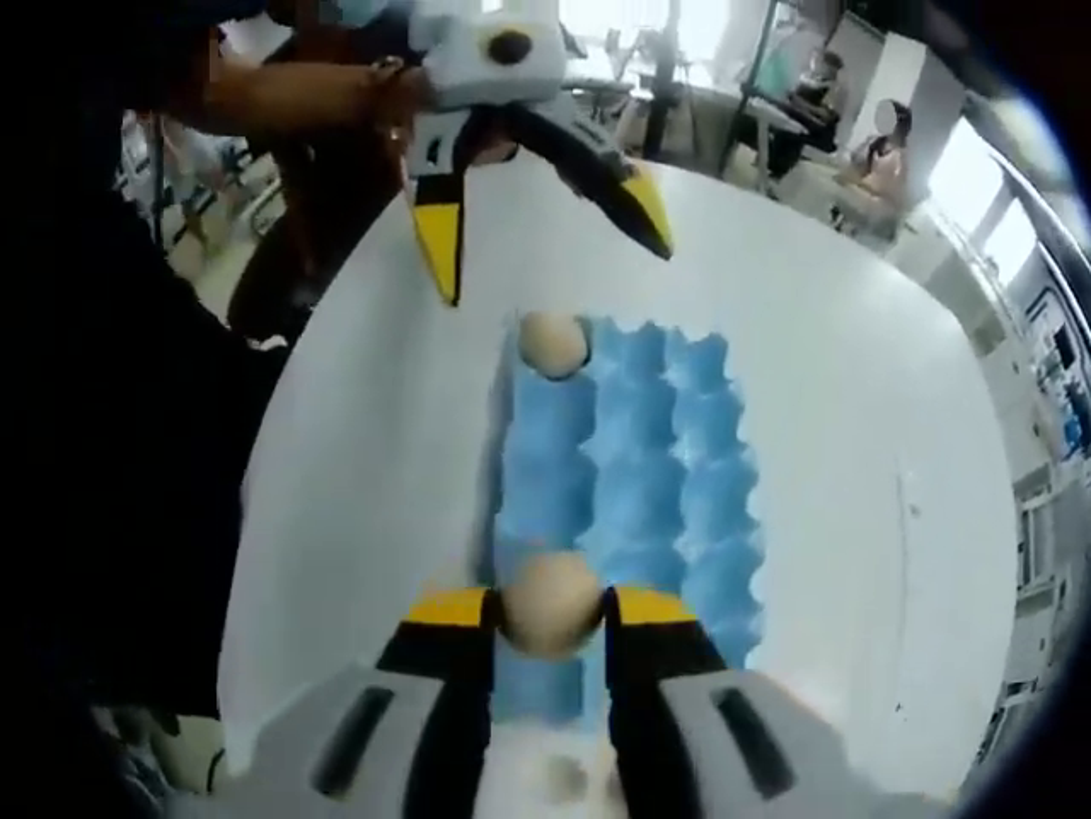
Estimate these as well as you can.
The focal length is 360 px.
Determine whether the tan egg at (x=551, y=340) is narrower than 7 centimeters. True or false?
true
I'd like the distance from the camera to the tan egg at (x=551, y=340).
Around 0.196 meters.
